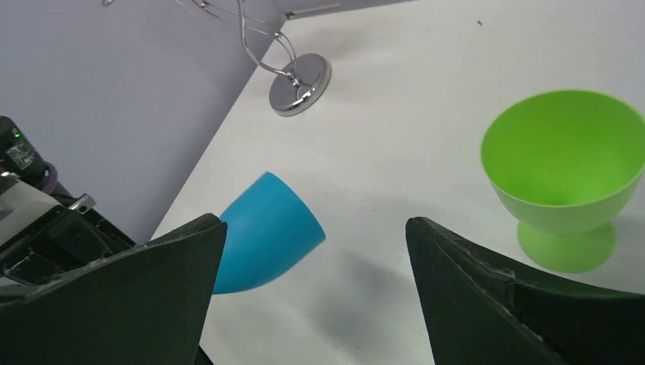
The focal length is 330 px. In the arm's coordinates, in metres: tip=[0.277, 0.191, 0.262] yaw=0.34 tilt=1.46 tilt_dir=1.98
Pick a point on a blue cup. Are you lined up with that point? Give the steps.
Blue cup: at (274, 232)
Going straight down, the gripper lands at: (462, 313)
Offset right in the image: about -0.094 m
Offset up in the image: about 0.045 m
Image right, in the arm's axes = (cos(yaw), sin(yaw)) = (cos(0.34), sin(0.34)) = (0.943, 0.333)
Image up, in the arm's axes = (-sin(yaw), cos(yaw)) = (-0.333, 0.943)
Move = offset right * image right + offset up * image up = -0.094 * (0.943, 0.333) + 0.045 * (-0.333, 0.943) = (-0.104, 0.011) m
Target = tip + move = (0.277, 0.191) + (-0.104, 0.011) = (0.173, 0.202) m
Length of the move = sqrt((-0.104)^2 + 0.011^2) = 0.105 m
Lined up (within 0.02 m)? 0.105 >= 0.02, so no
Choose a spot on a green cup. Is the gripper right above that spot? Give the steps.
Green cup: at (563, 144)
Going straight down, the gripper lands at: (462, 313)
Offset right in the image: about 0.119 m
Offset up in the image: about 0.082 m
Image right, in the arm's axes = (cos(yaw), sin(yaw)) = (cos(0.34), sin(0.34)) = (0.943, 0.333)
Image up, in the arm's axes = (-sin(yaw), cos(yaw)) = (-0.333, 0.943)
Move = offset right * image right + offset up * image up = 0.119 * (0.943, 0.333) + 0.082 * (-0.333, 0.943) = (0.085, 0.117) m
Target = tip + move = (0.277, 0.191) + (0.085, 0.117) = (0.362, 0.308) m
Length of the move = sqrt(0.085^2 + 0.117^2) = 0.145 m
Lined up (within 0.02 m)? 0.145 >= 0.02, so no
